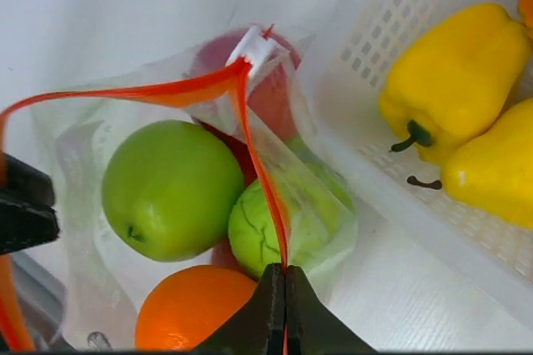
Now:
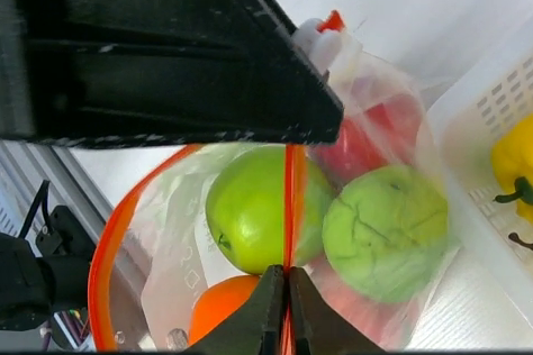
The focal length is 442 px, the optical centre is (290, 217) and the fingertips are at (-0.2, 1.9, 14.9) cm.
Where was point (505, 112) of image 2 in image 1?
[377, 61]
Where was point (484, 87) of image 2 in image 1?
[342, 39]
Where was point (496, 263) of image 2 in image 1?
[400, 211]
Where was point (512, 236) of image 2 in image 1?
[410, 180]
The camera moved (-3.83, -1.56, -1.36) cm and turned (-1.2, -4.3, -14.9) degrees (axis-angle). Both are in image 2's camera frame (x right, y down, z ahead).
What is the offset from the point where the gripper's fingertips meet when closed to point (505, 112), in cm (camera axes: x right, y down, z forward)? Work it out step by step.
Match in image 1: (377, 61)
Lens distortion: small
Without the rotation = (377, 61) rotated by (1.2, 4.3, 14.9) degrees = (452, 80)
Disparity in x = 452 - 505 = -53 px
Pixels from centre = 452 - 290 = 162 px
Depth = (focal length × move right - pixels from centre × move ahead) / disparity = (442 × (-3.83) - 162 × (-1.36)) / (-53) = (-1692.86 - (-220.32)) / (-53) = -1472.54 / (-53) = 27.8 cm
Right of the camera = (x - centre x) × depth / focal length = (505 - 290) × 27.8 / 442 = 13.5 cm
Down from the camera = (y - centre y) × depth / focal length = (112 - 217) × 27.8 / 442 = -6.6 cm
From the fingertips = (right, down, depth) - fingertips = (13.5, -6.6, 27.8) - (-0.2, 1.9, 14.9) = (13.7, -8.5, 12.9) cm
If I closed now, would that point be between the fingertips? no
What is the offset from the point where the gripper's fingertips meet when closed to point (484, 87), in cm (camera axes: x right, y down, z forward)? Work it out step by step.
Match in image 1: (342, 39)
Lens distortion: small
Without the rotation = (342, 39) rotated by (1.2, 4.3, 14.9) degrees = (423, 50)
Disparity in x = 423 - 484 = -61 px
Pixels from centre = 423 - 290 = 133 px
Depth = (focal length × move right - pixels from centre × move ahead) / disparity = (442 × (-3.83) - 133 × (-1.36)) / (-61) = (-1692.86 - (-180.88)) / (-61) = -1511.98 / (-61) = 24.8 cm
Right of the camera ≈ 11.0 cm
Down from the camera ≈ -7.4 cm
From the fingertips = (right, down, depth) - fingertips = (11.0, -7.4, 24.8) - (-0.2, 1.9, 14.9) = (11.2, -9.3, 9.9) cm
If I closed now, would that point be between the fingertips? no
